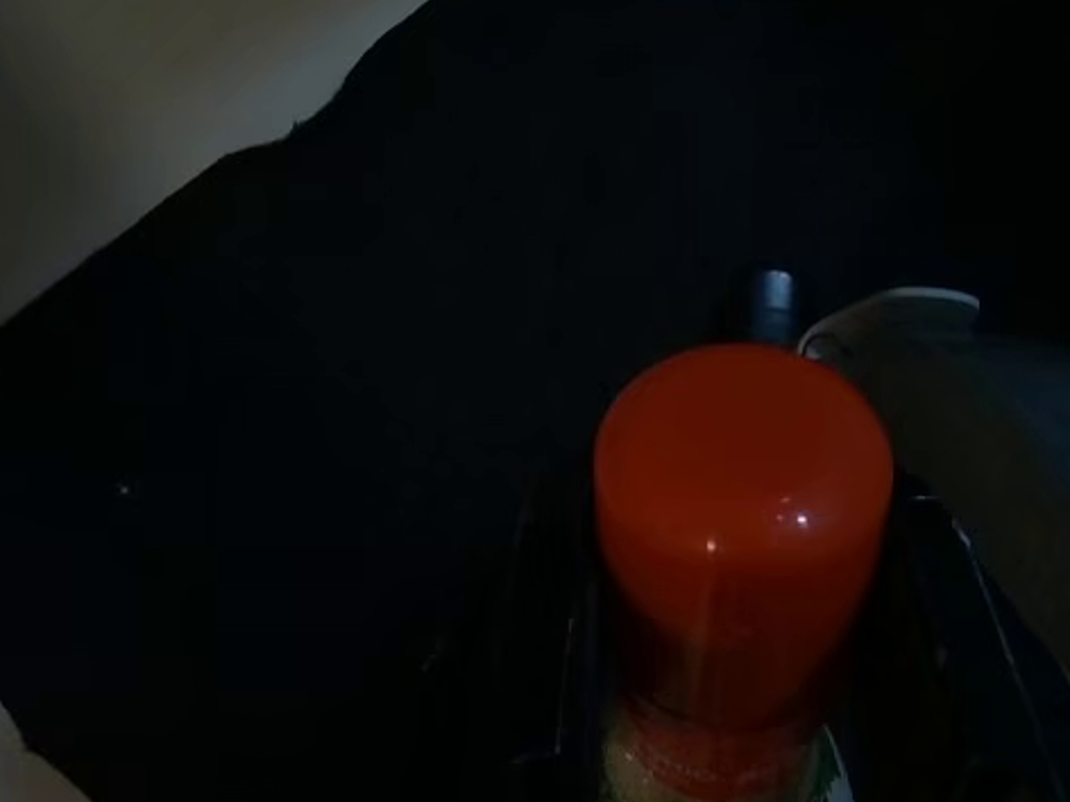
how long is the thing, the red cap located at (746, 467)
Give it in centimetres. 3.5
